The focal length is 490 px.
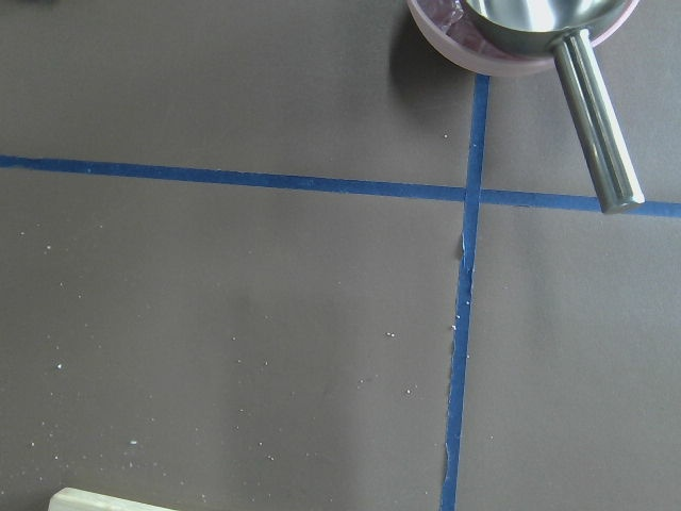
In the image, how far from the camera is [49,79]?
0.379 m

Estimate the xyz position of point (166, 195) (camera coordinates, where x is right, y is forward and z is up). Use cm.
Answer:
(-13.1, 36.9, 4.4)

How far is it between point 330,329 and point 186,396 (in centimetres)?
11.7

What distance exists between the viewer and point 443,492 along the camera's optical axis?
346 mm

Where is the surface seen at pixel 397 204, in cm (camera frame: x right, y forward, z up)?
(4.0, 35.6, 3.5)

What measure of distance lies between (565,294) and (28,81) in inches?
17.07

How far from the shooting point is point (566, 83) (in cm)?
25.3

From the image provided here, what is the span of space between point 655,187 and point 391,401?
23.9cm

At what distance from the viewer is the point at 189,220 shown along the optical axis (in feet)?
1.204

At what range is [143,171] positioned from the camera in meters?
0.371

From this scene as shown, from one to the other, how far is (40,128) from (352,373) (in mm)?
302

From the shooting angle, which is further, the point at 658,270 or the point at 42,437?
the point at 42,437

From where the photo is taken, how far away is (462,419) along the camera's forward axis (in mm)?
347

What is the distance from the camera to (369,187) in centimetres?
35.8

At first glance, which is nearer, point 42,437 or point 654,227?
point 654,227

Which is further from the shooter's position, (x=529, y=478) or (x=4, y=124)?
(x=4, y=124)

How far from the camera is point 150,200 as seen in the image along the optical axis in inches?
14.56

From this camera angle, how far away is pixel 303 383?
357mm

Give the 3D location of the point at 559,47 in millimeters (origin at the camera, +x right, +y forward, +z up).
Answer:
(113, 255, 107)

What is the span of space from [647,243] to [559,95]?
12.1 cm

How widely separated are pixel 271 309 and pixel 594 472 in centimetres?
25.2
